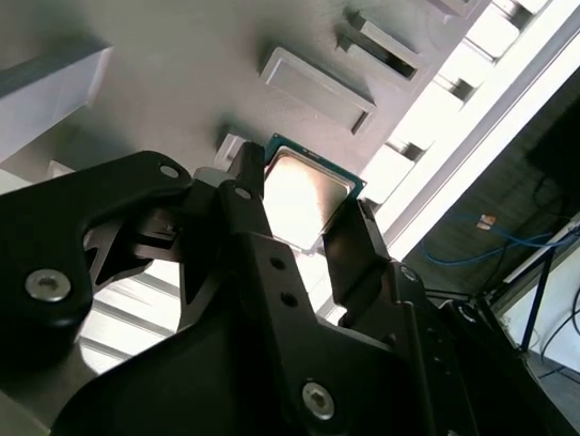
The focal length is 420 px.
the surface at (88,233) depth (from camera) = 82 millimeters
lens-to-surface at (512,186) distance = 1210 millimeters
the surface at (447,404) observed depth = 76 millimeters
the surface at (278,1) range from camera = 191 millimeters
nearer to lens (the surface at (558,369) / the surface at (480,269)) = the surface at (480,269)
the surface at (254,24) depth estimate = 195 millimeters
